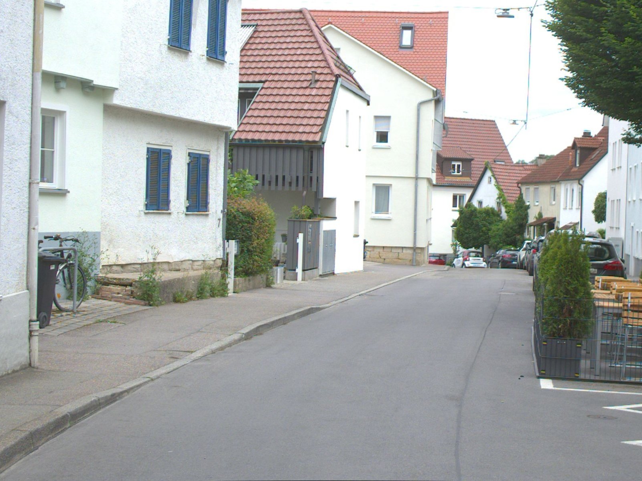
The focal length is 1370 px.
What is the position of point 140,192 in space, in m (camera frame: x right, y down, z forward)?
(-2.98, -0.79, 22.69)

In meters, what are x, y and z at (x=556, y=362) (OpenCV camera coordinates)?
(2.39, 1.24, 13.94)

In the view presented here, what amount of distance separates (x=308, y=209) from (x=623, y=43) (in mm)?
17065

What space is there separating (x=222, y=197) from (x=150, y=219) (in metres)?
2.85

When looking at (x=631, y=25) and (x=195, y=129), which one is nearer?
(x=631, y=25)

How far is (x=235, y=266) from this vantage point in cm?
2624

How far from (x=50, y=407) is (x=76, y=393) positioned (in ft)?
3.50

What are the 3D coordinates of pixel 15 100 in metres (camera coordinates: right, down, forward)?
(-2.62, -1.20, 11.80)

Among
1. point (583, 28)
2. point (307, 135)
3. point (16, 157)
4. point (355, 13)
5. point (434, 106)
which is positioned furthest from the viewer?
point (355, 13)

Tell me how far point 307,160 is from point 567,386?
25703 mm

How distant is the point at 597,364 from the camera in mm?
16179

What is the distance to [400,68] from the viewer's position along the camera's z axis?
58.7 meters

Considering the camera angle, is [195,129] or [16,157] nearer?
[16,157]

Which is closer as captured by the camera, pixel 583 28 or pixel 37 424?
pixel 37 424

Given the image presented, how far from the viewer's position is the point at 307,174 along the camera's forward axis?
38896 mm

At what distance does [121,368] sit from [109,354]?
1.35 metres

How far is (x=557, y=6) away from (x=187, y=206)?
24.0 ft

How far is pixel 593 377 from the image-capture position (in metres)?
14.4

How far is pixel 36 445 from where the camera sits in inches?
341

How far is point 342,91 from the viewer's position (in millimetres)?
40145

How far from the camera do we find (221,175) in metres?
25.6

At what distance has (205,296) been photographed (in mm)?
23573

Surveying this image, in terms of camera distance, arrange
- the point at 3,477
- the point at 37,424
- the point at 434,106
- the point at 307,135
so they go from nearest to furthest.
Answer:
the point at 3,477, the point at 37,424, the point at 307,135, the point at 434,106
